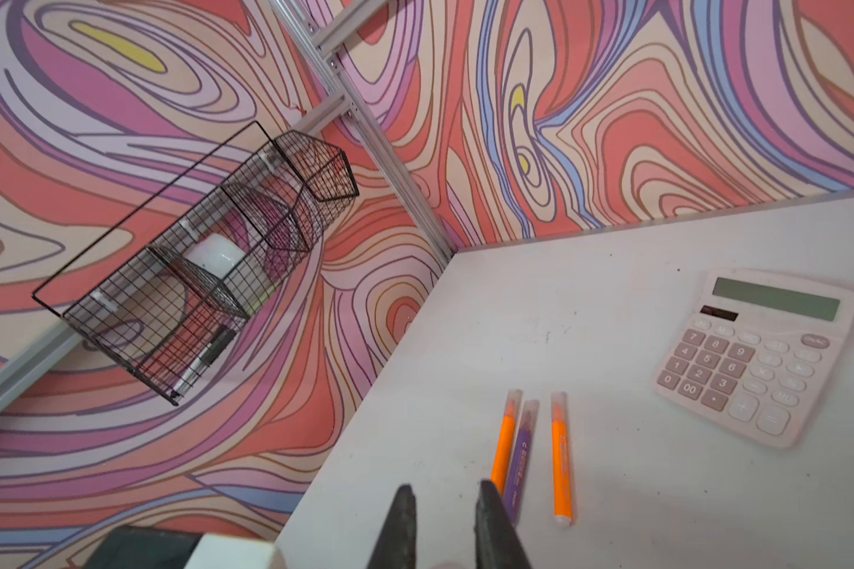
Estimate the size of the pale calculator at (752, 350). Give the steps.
Real span ≈ 15.0 cm
Edges: (720, 424), (785, 275)
Apparent span = √((785 - 720)² + (424 - 275)²) = 163 px
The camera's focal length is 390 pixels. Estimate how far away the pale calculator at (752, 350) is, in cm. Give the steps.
Depth = focal length · real span / apparent span = 390 · 15.0 / 163 = 35.9 cm
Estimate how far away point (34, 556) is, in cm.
45.2
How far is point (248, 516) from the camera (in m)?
0.613
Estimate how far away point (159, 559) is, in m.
0.096
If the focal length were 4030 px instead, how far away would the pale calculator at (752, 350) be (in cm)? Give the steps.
Depth = focal length · real span / apparent span = 4030 · 15.0 / 163 = 370.9 cm
